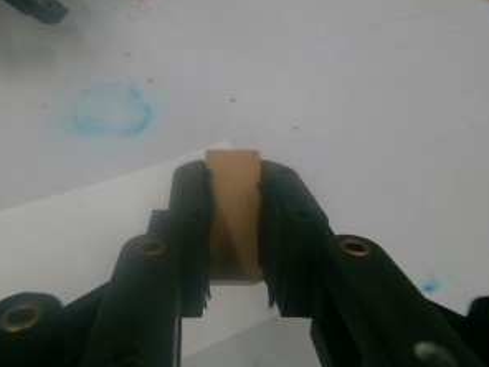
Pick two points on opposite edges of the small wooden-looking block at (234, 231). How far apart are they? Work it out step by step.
Actual size ~ 3.4 cm
Opposite edges: (233, 150), (235, 279)
Size in the image = sqrt((235 - 233)**2 + (279 - 150)**2) = 129 px
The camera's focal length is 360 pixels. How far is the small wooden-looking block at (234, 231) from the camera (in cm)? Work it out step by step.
Depth = focal length * actual size / size in the image = 360 * 3.4 / 129 = 9.5 cm
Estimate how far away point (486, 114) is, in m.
0.266
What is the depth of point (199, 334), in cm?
16.5
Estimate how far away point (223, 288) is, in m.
0.177
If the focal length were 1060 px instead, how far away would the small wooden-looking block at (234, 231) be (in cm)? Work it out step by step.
Depth = focal length * actual size / size in the image = 1060 * 3.4 / 129 = 27.9 cm
